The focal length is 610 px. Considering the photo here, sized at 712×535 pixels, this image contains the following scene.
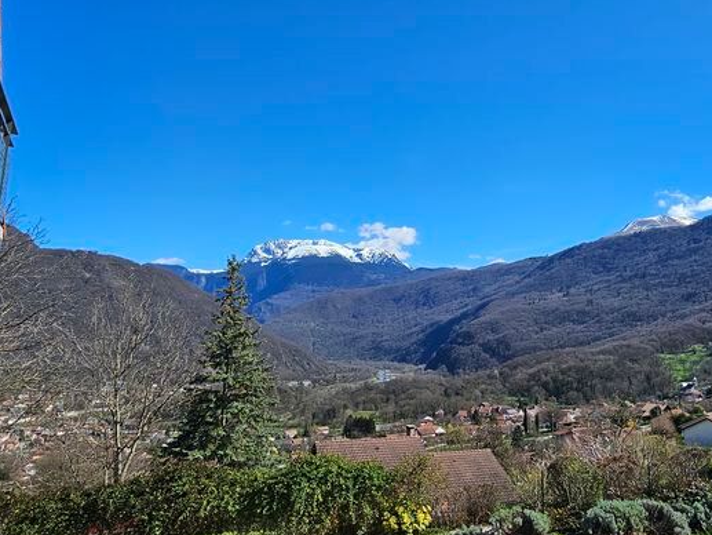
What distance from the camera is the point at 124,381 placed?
22.0 m

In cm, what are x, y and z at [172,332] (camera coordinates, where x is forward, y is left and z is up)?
(2484, 682, -248)

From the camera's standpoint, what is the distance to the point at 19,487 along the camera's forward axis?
15.1 meters

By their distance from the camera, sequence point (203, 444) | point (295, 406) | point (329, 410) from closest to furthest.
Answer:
point (203, 444) → point (295, 406) → point (329, 410)

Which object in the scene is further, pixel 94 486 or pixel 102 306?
pixel 102 306

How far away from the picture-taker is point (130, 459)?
2157 cm

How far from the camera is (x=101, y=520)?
14.0m

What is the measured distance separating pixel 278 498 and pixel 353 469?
68.5 inches

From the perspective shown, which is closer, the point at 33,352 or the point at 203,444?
the point at 33,352

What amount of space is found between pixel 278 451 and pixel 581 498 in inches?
511

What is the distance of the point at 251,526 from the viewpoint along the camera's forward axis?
47.2 ft

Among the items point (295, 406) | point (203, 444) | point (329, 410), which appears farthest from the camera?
point (329, 410)

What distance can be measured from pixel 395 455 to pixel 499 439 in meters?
14.3

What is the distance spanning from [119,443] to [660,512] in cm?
1638

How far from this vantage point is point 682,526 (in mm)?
12441

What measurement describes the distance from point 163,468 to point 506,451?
77.1 ft

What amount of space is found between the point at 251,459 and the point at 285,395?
87.7ft

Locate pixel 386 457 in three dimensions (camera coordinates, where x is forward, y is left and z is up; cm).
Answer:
(2740, -154, -840)

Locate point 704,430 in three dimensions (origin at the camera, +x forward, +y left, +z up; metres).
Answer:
(41.61, -25.60, -11.98)

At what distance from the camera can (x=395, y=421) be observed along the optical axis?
263 ft

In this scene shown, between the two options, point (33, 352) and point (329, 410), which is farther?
point (329, 410)

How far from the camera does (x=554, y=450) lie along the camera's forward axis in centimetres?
2769

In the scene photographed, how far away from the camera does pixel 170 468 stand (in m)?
14.6
